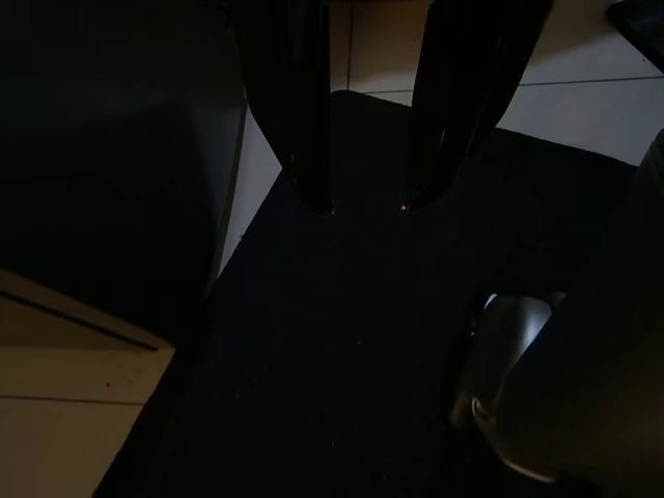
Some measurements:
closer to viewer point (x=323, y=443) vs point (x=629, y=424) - point (x=629, y=424)
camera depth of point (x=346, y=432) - 47.3 cm
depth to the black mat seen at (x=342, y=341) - 52.7 cm
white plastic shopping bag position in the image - not found
